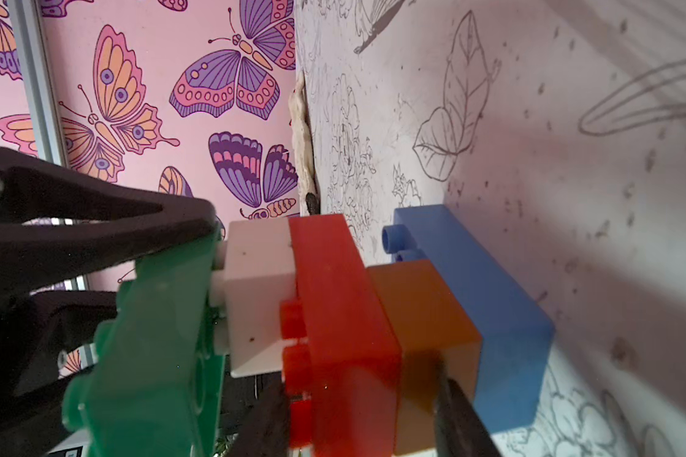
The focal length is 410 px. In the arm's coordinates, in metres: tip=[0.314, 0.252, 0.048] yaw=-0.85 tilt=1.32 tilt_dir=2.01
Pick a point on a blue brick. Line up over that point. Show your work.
Blue brick: at (426, 233)
Going straight down, the gripper lands at: (364, 406)
Offset right in the picture ≈ -0.039 m (as if seen from straight overhead; perspective puts the point's pixel right of the landing spot)
Offset up in the picture ≈ 0.024 m
Picture right, in the arm's axes = (cos(yaw), sin(yaw)) = (cos(-0.85), sin(-0.85)) = (0.660, -0.751)
Picture up, in the arm's axes = (-sin(yaw), cos(yaw)) = (0.751, 0.660)
Move = offset right × picture right + offset up × picture up = -0.039 × (0.660, -0.751) + 0.024 × (0.751, 0.660) = (-0.008, 0.045) m
New position = tip + move = (0.314, 0.252) + (-0.008, 0.045) = (0.306, 0.297) m
Length of the move = √((-0.008)² + 0.045²) = 0.046 m
Lined up already (within 0.02 m)? 0.046 ≥ 0.02, so no
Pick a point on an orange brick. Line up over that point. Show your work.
Orange brick: at (434, 330)
Going straight down, the gripper lands at: (364, 406)
Offset right in the picture ≈ 0.000 m
Offset up in the picture ≈ 0.016 m
Picture right, in the arm's axes = (cos(yaw), sin(yaw)) = (cos(-0.85), sin(-0.85)) = (0.660, -0.751)
Picture up, in the arm's axes = (-sin(yaw), cos(yaw)) = (0.751, 0.660)
Move = offset right × picture right + offset up × picture up = 0.000 × (0.660, -0.751) + 0.016 × (0.751, 0.660) = (0.012, 0.011) m
New position = tip + move = (0.314, 0.252) + (0.012, 0.011) = (0.326, 0.263) m
Length of the move = √(0.012² + 0.011²) = 0.016 m
Lined up already (within 0.02 m)? 0.016 < 0.02, so yes
